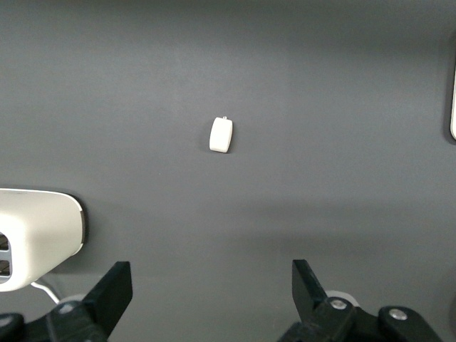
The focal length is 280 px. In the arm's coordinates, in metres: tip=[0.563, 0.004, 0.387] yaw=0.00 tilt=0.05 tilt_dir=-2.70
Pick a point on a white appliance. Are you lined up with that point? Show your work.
White appliance: pixel (35, 235)
Spot straight below the gripper: (233, 183)
Offset right in the picture ≈ -0.306 m
Offset up in the picture ≈ -0.055 m
Picture right, in the arm's axes = (cos(yaw), sin(yaw)) = (cos(0.00), sin(0.00)) = (1.000, 0.000)
Picture up, in the arm's axes = (-sin(yaw), cos(yaw)) = (0.000, 1.000)
Move = offset right × picture right + offset up × picture up = -0.306 × (1.000, 0.000) + (-0.055) × (0.000, 1.000) = (-0.306, -0.055) m
Target = tip + move = (0.563, 0.004) + (-0.306, -0.055) = (0.257, -0.051) m
Distance to move = √((-0.306)² + (-0.055)²) = 0.311 m
Lined up (within 0.02 m)? 0.311 ≥ 0.02, so no
